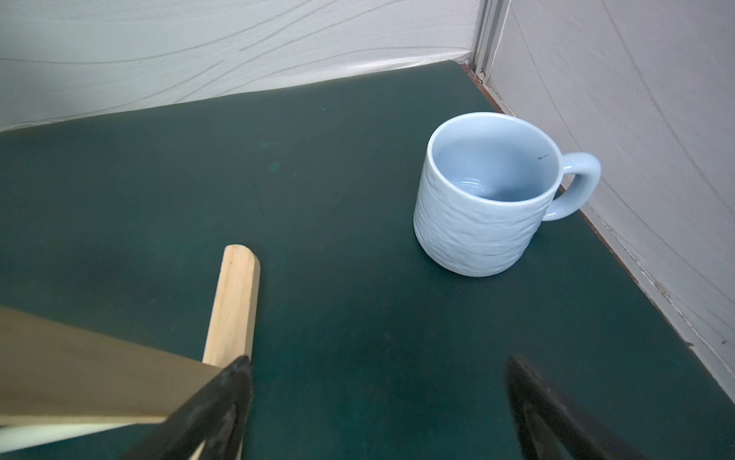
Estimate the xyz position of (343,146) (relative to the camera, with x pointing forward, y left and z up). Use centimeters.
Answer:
(33.9, 4.3, 9.5)

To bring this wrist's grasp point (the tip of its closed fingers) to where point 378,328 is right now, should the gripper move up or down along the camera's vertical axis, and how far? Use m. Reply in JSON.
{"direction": "down", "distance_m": 0.028}

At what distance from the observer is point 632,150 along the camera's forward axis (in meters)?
0.254

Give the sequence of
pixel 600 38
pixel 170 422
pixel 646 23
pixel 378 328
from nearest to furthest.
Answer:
1. pixel 170 422
2. pixel 378 328
3. pixel 646 23
4. pixel 600 38

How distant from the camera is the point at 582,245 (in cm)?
24.8

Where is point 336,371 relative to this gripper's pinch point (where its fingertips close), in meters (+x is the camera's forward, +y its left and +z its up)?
(0.098, 0.031, -0.052)

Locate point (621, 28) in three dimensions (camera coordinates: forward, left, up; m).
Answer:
(0.253, -0.241, 0.180)

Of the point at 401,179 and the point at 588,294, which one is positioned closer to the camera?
the point at 588,294

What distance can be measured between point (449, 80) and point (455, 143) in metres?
0.259

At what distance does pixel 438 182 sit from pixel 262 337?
0.586 ft

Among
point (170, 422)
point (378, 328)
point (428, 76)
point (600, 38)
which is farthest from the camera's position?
point (428, 76)

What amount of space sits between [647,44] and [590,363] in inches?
10.50

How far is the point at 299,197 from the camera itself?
11.46 inches

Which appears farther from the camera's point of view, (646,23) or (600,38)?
(600,38)

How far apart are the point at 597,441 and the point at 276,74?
50.9 centimetres

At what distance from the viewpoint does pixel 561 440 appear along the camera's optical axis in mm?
69

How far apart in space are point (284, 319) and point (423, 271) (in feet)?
0.417

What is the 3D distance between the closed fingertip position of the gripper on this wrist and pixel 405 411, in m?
0.111

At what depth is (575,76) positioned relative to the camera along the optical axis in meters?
0.309

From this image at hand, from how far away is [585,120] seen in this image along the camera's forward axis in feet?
0.990

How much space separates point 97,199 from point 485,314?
17.03 inches

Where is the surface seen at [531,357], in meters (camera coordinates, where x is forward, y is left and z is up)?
(0.195, -0.116, -0.094)

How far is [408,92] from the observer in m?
0.406

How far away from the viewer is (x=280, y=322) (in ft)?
0.704

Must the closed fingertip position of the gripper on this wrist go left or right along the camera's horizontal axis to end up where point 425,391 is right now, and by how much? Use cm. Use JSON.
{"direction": "right", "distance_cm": 3.4}

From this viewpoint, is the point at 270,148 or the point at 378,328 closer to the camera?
the point at 378,328

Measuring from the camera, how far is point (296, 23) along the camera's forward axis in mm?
380
